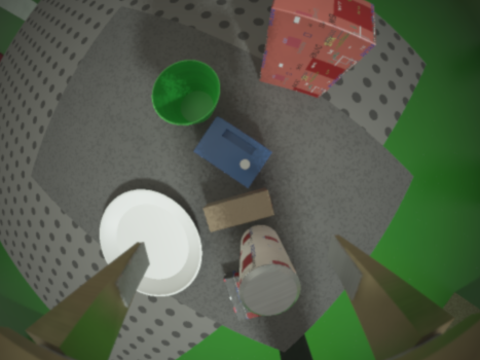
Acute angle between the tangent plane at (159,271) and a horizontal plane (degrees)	0
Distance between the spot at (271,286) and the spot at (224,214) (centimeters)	11.6
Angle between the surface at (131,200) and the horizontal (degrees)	39
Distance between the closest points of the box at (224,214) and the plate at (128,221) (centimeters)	2.0
